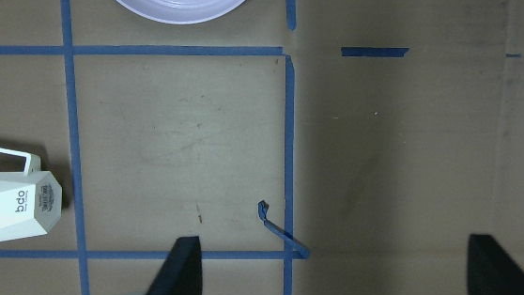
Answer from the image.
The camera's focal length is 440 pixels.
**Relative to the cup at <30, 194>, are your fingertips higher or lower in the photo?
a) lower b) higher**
a

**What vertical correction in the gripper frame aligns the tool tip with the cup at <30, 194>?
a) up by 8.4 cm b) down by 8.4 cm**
b

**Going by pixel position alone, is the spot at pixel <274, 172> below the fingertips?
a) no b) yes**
a

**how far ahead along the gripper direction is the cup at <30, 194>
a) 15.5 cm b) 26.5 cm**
b

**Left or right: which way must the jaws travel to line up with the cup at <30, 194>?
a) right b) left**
b

